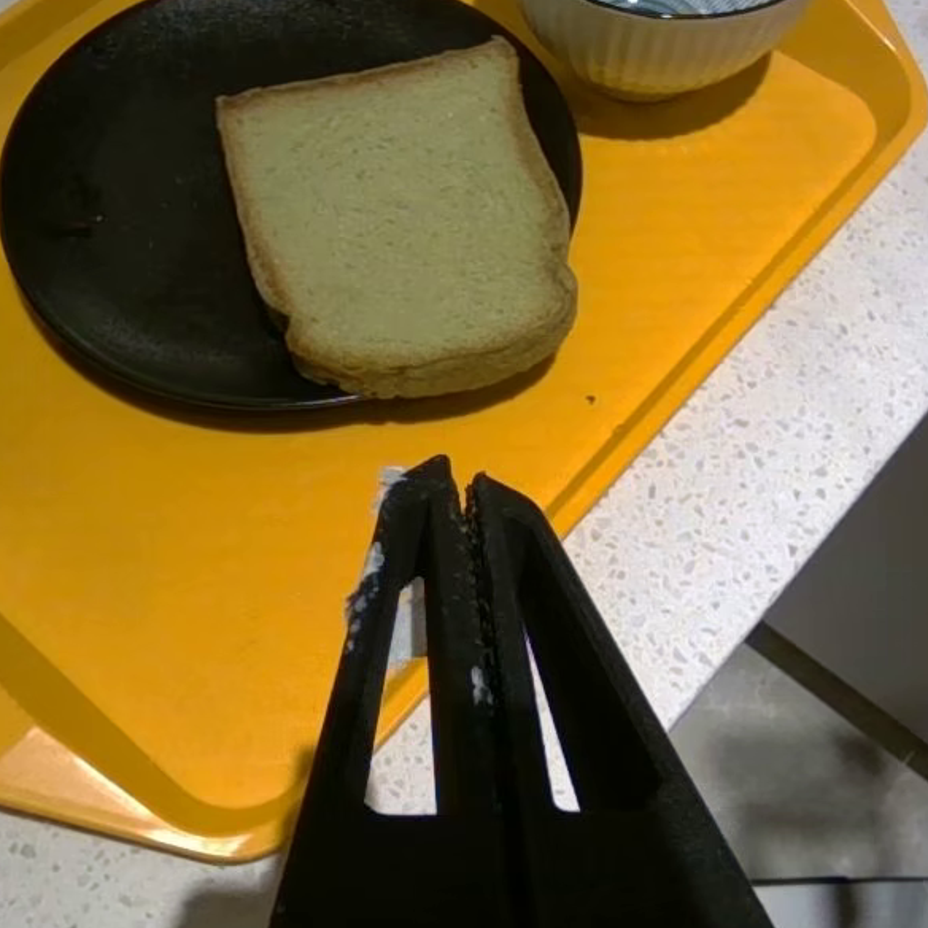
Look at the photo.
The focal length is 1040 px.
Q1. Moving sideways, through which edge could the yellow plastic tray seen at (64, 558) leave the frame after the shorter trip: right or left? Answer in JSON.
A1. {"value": "left"}

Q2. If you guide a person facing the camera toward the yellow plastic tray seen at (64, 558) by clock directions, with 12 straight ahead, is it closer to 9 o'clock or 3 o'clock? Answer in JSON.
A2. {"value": "3 o'clock"}

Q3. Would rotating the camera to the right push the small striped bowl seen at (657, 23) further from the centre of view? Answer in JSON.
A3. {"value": "no"}

